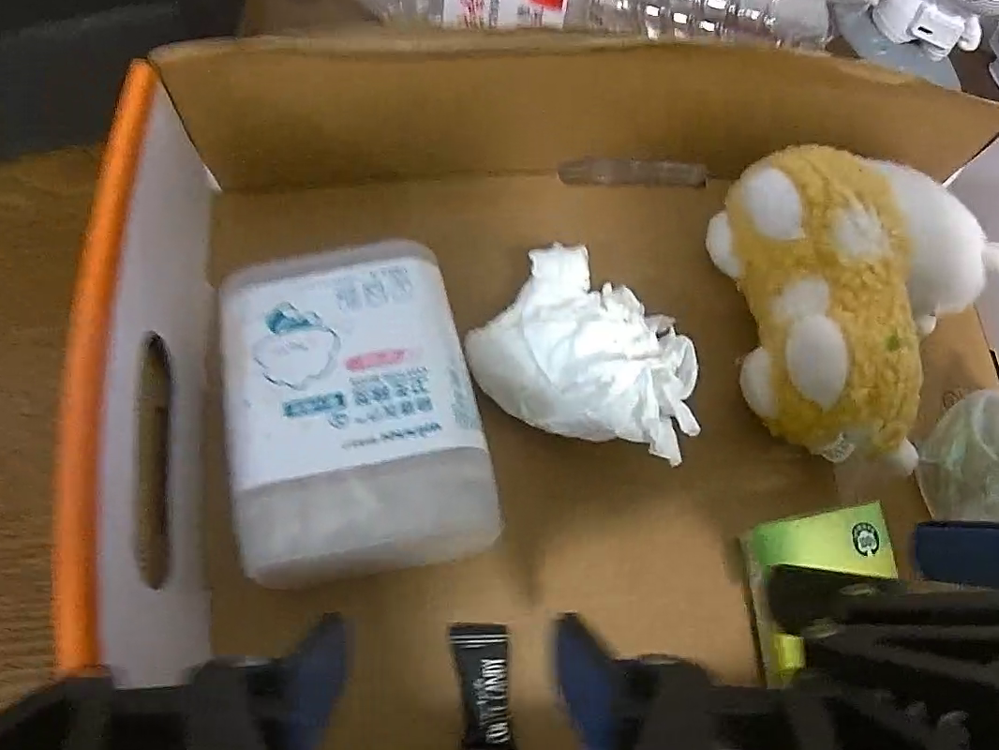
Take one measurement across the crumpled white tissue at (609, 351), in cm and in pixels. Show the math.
Real size ≈ 4.6 cm
Edges: (548, 432), (643, 307)
Size in the image = sqrt((643 - 548)^2 + (432 - 307)^2) = 157 px
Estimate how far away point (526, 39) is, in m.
0.178
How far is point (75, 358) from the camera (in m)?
0.138
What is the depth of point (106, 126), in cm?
23.5
